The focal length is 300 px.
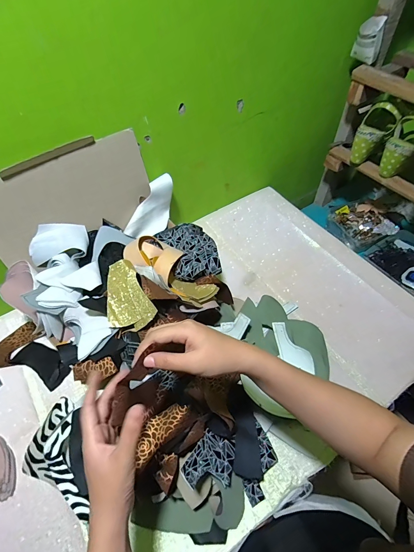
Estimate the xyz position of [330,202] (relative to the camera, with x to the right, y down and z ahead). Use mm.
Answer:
(438, -262, 1063)

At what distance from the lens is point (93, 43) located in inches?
17.55

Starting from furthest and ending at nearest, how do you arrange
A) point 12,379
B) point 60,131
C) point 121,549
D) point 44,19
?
point 12,379 > point 60,131 > point 44,19 > point 121,549

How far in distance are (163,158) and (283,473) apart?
631 millimetres

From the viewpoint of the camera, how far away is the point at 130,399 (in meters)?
0.351

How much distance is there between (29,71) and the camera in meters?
0.422

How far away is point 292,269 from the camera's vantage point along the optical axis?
2.386 ft

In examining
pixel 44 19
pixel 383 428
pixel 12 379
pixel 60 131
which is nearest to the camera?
pixel 383 428

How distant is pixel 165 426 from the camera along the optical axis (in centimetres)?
44.6

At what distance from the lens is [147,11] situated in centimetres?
45.2

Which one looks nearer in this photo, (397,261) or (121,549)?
(121,549)

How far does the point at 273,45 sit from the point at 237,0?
127 mm

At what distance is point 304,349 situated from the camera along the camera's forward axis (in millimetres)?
590

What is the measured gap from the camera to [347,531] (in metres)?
0.395

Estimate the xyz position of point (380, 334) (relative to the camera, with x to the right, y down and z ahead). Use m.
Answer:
(0.360, 0.122, 0.622)

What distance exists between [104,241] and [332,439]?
20.02 inches

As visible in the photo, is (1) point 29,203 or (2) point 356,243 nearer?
(1) point 29,203

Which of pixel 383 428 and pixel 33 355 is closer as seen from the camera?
pixel 383 428

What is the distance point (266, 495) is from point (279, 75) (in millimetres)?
821

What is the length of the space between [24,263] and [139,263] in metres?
0.213

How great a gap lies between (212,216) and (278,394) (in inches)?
22.36

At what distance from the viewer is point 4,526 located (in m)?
0.450

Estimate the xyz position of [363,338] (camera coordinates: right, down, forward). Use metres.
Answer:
(0.323, 0.129, 0.619)
